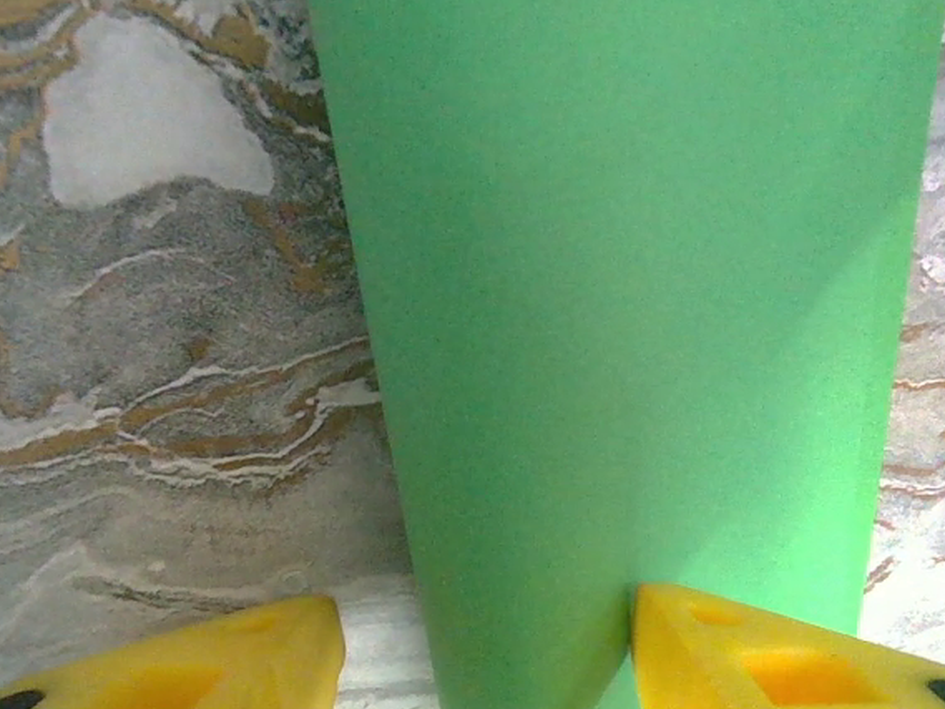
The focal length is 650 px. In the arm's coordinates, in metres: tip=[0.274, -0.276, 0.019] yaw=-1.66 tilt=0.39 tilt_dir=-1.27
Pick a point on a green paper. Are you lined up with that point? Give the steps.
Green paper: at (630, 191)
Going straight down, the gripper lands at: (473, 617)
Error right in the picture ≈ 0.019 m
Error up in the picture ≈ 0.059 m
Picture right, in the arm's axes = (cos(yaw), sin(yaw)) = (cos(-1.66), sin(-1.66)) = (-0.089, -0.996)
Picture up, in the arm's axes = (-sin(yaw), cos(yaw)) = (0.996, -0.089)
Move = error right × picture right + error up × picture up = 0.019 × (-0.089, -0.996) + 0.059 × (0.996, -0.089) = (0.057, -0.024) m
New position = tip + move = (0.274, -0.276) + (0.057, -0.024) = (0.331, -0.300) m
Distance to move = √(0.057² + (-0.024)²) = 0.062 m
Lined up (within 0.02 m)? 0.062 ≥ 0.02, so no
